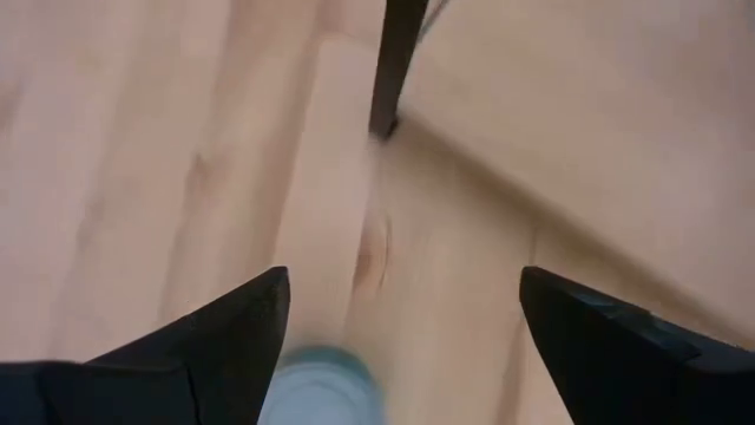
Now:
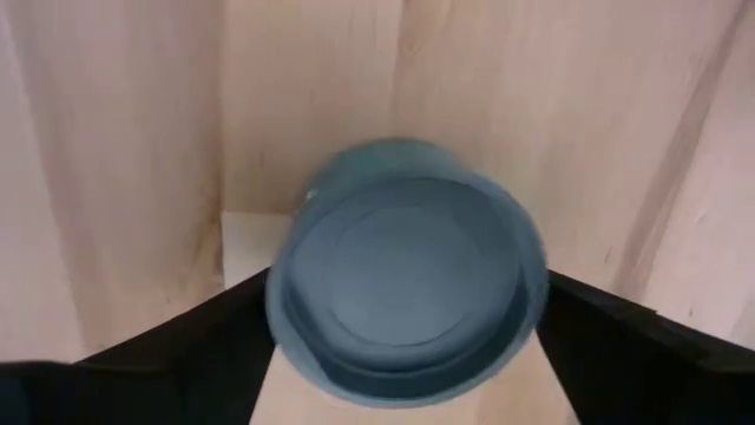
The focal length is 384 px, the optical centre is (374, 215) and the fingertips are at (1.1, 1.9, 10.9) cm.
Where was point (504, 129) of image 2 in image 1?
[404, 356]
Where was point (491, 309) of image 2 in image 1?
out of view
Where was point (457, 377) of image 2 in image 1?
out of view
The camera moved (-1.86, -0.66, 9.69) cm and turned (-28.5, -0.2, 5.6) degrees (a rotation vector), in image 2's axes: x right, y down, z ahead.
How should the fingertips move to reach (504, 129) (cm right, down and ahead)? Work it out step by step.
Match in image 1: (404, 356)
Lens distortion: small
Without the rotation = (404, 356) rotated by (28.5, 0.2, -5.6) degrees = (408, 156)
Disparity in x = 408 - 504 = -96 px
Pixels from centre = 408 - 374 = 34 px
Depth = (focal length * move right - pixels from centre * move ahead) / disparity = (384 * (-1.86) - 34 * 9.69) / (-96) = (-714.24 - 329.46) / (-96) = -1043.7 / (-96) = 10.9 cm
Right of the camera = (x - centre x) * depth / focal length = (504 - 374) * 10.9 / 384 = 3.7 cm
Down from the camera = (y - centre y) * depth / focal length = (129 - 215) * 10.9 / 384 = -2.4 cm
Offset = (right, down, depth) - fingertips = (3.7, -2.4, 10.9) - (1.1, 1.9, 10.9) = (2.6, -4.3, 0.0) cm
Between the fingers? no
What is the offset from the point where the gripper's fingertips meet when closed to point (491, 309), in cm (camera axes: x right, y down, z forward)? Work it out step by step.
Match in image 1: out of view, so can't triangulate
Depth by eye ~ 9.5 cm
Right of the camera = (x - centre x) * depth / focal length = (491 - 374) * 9.5 / 384 = 2.9 cm
Down from the camera = (y - centre y) * depth / focal length = (309 - 215) * 9.5 / 384 = 2.3 cm
Offset = (right, down, depth) - fingertips = (2.9, 2.3, 9.5) - (1.1, 1.9, 10.9) = (1.8, 0.4, -1.4) cm
Between the fingers? yes
